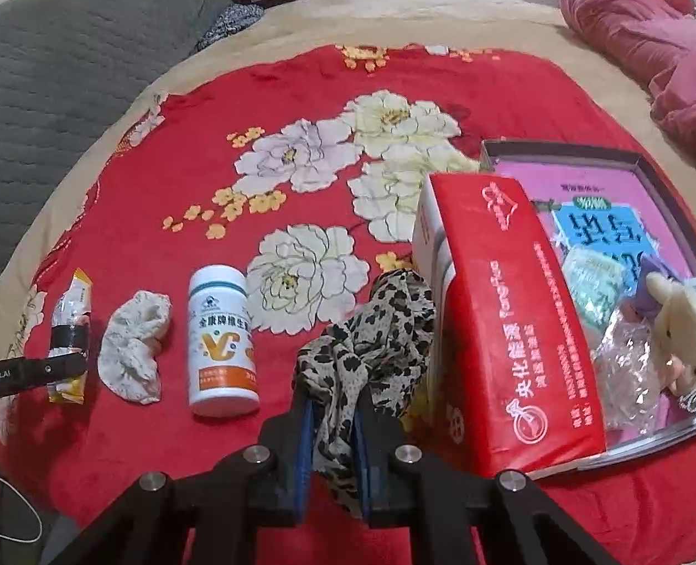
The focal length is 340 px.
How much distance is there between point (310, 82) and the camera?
0.499 meters

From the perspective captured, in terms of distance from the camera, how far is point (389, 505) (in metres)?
0.060

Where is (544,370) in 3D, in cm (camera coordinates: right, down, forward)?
(8.6, 3.7, 12.7)

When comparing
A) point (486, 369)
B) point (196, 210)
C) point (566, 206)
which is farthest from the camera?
point (196, 210)

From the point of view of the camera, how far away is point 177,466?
0.616 ft

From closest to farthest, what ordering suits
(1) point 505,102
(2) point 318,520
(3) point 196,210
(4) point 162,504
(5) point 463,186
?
1. (4) point 162,504
2. (2) point 318,520
3. (5) point 463,186
4. (3) point 196,210
5. (1) point 505,102

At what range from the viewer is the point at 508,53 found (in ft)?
1.651

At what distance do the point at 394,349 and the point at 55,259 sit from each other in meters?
0.523

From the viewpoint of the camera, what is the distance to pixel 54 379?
17.3 centimetres

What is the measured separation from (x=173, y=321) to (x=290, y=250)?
0.122 metres

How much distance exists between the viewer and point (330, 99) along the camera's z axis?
1.488 ft

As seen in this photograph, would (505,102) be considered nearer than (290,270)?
No

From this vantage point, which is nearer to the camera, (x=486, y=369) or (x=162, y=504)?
(x=162, y=504)

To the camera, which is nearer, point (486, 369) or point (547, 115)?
point (486, 369)

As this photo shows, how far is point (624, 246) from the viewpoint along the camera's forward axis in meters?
0.242

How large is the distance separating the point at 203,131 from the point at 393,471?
55.3 centimetres

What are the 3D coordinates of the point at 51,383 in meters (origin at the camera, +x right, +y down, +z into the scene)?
(-0.225, 0.074, 0.176)

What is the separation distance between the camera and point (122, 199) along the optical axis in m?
0.414

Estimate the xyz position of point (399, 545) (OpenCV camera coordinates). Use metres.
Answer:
(0.029, 0.139, 0.139)

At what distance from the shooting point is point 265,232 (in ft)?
1.037

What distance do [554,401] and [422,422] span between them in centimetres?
9.4

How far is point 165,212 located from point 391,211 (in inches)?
10.62

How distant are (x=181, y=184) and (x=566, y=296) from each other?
0.436m
